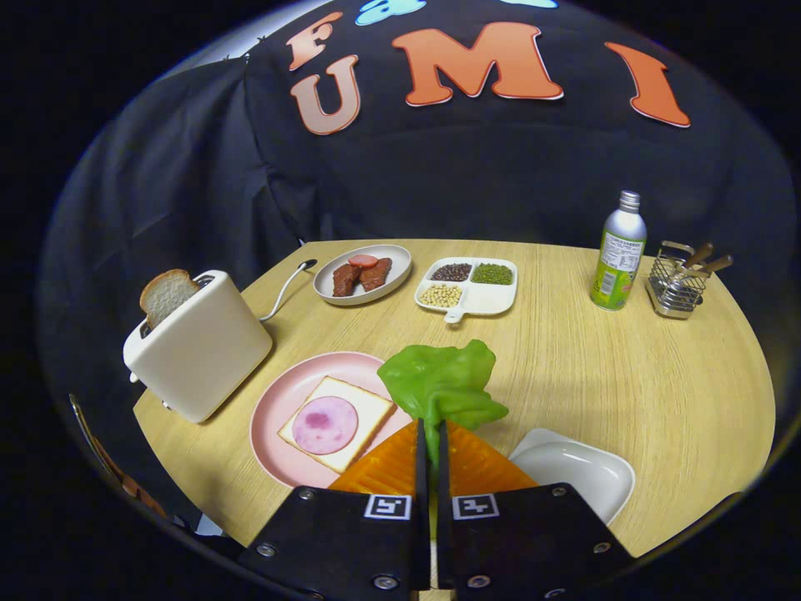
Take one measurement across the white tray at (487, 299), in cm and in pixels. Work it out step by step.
Physical span ≈ 16.5 cm
Edge pixels: (415, 290), (516, 290)
Apparent span = 516 − 415 = 101 px
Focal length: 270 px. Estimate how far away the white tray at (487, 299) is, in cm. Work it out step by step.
Distance from the camera = focal length × physical span ÷ apparent span = 270 × 16.5 ÷ 101 = 44.1 cm
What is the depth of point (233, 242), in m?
0.859
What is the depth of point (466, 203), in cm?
67.0
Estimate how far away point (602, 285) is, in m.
0.346
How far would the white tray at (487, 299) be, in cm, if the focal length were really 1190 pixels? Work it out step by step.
Distance from the camera = focal length × physical span ÷ apparent span = 1190 × 16.5 ÷ 101 = 194.4 cm
